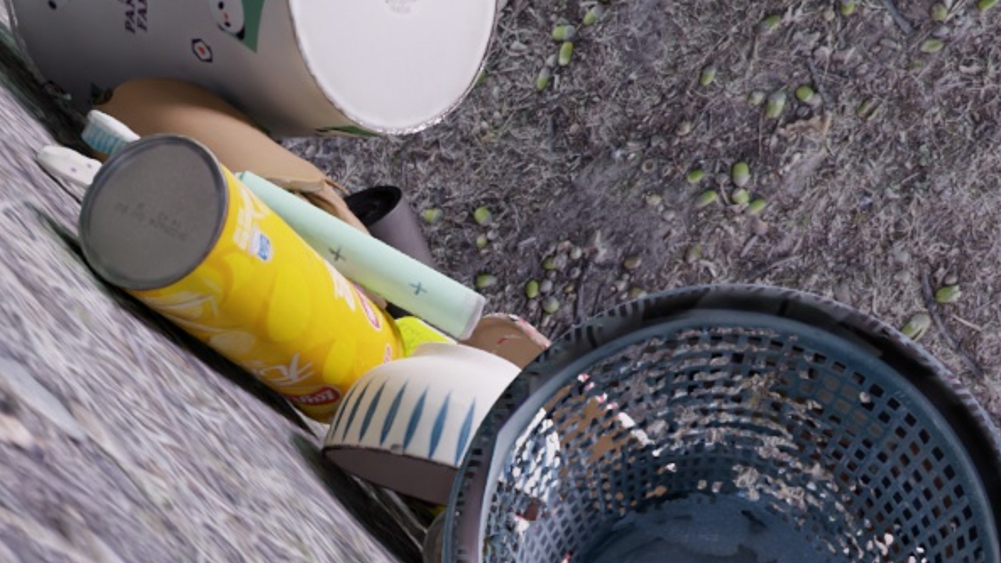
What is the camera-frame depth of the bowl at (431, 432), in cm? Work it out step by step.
Opposite edges: (454, 342), (374, 485)
True size across the line of sight: about 8.0 cm
Size in the image = sqrt((454 - 374)^2 + (485 - 342)^2) = 164 px
Focal length: about 1550 px
Depth = focal length * true size / size in the image = 1550 * 8.0 / 164 = 75.6 cm
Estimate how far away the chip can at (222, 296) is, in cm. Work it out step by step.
Opposite edges: (100, 168), (348, 391)
True size across the line of sight: about 15.7 cm
Size in the image = sqrt((348 - 100)^2 + (391 - 168)^2) = 334 px
Depth = focal length * true size / size in the image = 1550 * 15.7 / 334 = 72.9 cm
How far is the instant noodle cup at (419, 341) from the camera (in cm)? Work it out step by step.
Opposite edges: (412, 317), (438, 509)
True size across the line of sight: about 12.0 cm
Size in the image = sqrt((438 - 412)^2 + (509 - 317)^2) = 194 px
Depth = focal length * true size / size in the image = 1550 * 12.0 / 194 = 95.9 cm
